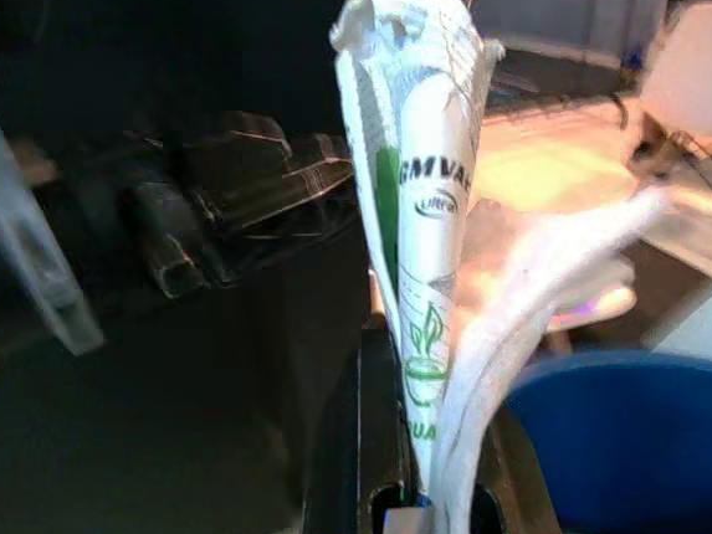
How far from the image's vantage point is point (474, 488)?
0.065m

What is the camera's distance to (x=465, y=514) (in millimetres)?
63

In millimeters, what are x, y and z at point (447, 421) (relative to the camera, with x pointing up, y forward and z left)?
(-20, 66, -12)

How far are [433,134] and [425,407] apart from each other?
0.127 ft

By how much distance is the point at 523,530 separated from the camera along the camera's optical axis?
0.062 meters

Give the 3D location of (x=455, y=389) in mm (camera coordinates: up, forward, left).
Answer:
(-16, 67, -13)

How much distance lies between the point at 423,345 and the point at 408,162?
1.05 inches

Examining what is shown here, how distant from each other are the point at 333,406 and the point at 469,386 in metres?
0.021

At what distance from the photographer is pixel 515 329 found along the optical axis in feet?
0.241

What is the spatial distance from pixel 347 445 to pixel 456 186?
0.039 metres

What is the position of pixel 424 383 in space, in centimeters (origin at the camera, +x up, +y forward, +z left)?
(-1.6, 6.7, -0.9)

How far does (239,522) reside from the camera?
32.52 inches

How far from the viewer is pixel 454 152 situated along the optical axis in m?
0.073

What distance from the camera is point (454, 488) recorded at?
0.212ft

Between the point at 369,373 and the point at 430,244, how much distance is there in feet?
0.072

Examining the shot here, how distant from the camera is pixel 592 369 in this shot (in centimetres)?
26.2

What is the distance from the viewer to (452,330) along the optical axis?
72 millimetres
